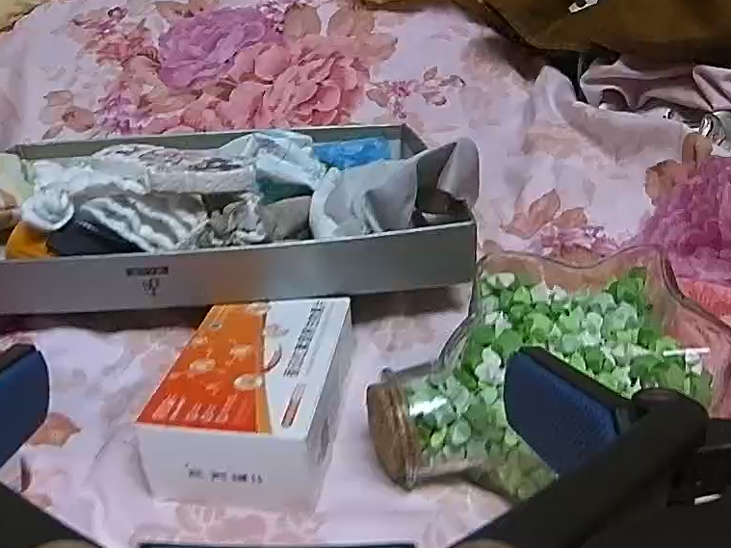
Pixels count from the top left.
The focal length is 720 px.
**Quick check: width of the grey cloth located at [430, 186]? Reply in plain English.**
I'd say 39 millimetres.

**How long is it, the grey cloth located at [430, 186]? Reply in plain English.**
106 millimetres.

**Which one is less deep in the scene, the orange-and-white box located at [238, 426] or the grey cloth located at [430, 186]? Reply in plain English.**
The orange-and-white box is nearer the lens.

